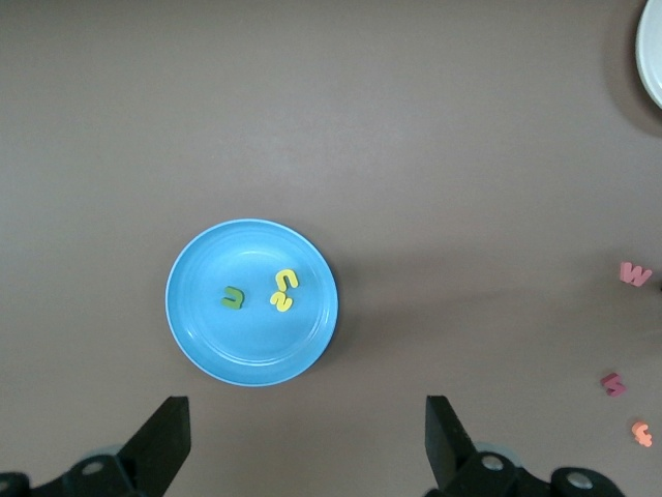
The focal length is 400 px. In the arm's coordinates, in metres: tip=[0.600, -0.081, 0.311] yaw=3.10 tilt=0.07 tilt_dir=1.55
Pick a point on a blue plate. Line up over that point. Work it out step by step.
Blue plate: pixel (256, 344)
Where the gripper would land: (324, 266)
Gap right in the image ≈ -0.085 m
Gap up in the image ≈ -0.096 m
Image right, in the arm's axes = (cos(yaw), sin(yaw)) = (cos(3.10), sin(3.10)) = (-0.999, 0.042)
Image up, in the arm's axes = (-sin(yaw), cos(yaw)) = (-0.042, -0.999)
Move = gap right × image right + gap up × image up = -0.085 × (-0.999, 0.042) + (-0.096) × (-0.042, -0.999) = (0.089, 0.092) m
Target = tip + move = (0.600, -0.081) + (0.089, 0.092) = (0.689, 0.011) m
Length of the move = √(0.089² + 0.092²) = 0.128 m
Lined up before the move (within 0.02 m)? 0.128 ≥ 0.02, so no
